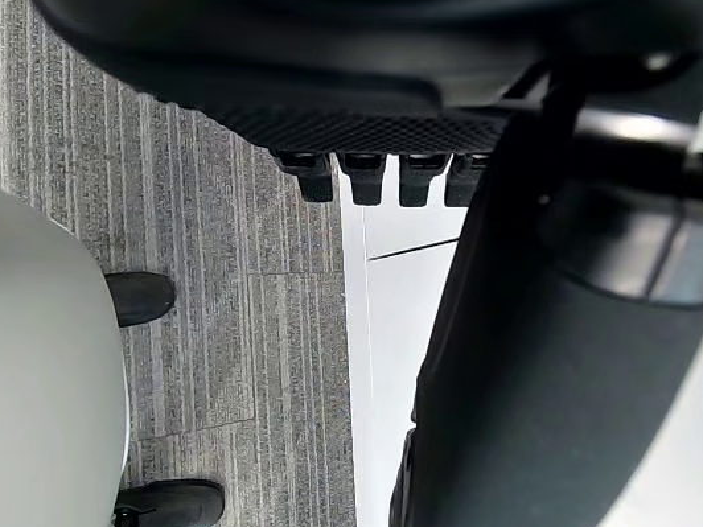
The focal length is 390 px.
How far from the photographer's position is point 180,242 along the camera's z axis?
593mm

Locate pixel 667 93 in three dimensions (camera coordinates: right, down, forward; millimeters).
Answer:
(36, -20, 42)

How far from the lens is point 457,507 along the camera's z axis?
60 mm

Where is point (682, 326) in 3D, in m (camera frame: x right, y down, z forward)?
(0.039, 0.007, 0.043)

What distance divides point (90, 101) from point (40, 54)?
0.08 metres

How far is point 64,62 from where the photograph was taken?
22.34 inches

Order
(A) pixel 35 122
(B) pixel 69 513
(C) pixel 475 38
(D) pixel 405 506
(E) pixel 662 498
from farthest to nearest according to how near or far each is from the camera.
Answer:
(A) pixel 35 122 → (E) pixel 662 498 → (B) pixel 69 513 → (D) pixel 405 506 → (C) pixel 475 38

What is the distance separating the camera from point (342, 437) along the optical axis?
0.65 m

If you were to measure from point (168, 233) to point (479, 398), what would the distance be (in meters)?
0.61

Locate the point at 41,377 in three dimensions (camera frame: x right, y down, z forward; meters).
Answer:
(-0.114, 0.042, 0.157)

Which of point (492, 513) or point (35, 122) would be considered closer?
point (492, 513)

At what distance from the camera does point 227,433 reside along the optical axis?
0.59 metres

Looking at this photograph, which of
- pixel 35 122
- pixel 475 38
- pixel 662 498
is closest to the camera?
pixel 475 38

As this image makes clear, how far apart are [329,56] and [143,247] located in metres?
0.60

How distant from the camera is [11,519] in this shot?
131 millimetres

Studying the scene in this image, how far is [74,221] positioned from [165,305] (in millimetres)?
156

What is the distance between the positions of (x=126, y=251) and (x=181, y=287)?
0.275 feet

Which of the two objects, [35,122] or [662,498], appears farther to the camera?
[35,122]

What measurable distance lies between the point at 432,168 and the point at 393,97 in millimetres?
59

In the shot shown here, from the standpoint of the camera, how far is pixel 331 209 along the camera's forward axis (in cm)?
67.3

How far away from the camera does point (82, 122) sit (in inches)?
22.40

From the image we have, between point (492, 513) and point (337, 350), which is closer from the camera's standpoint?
point (492, 513)

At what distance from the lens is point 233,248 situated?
0.62m
